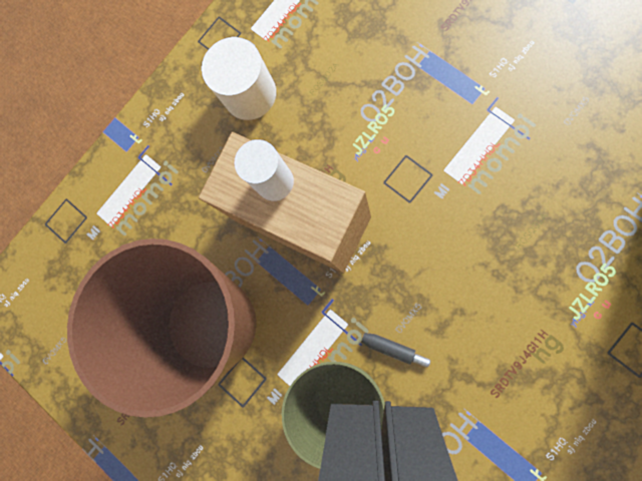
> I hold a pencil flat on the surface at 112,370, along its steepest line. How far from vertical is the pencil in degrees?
8
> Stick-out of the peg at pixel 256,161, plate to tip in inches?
1.6
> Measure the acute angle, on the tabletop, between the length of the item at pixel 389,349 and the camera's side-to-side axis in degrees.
22
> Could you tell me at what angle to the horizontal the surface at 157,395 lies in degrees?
82
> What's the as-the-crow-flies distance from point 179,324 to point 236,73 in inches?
6.8
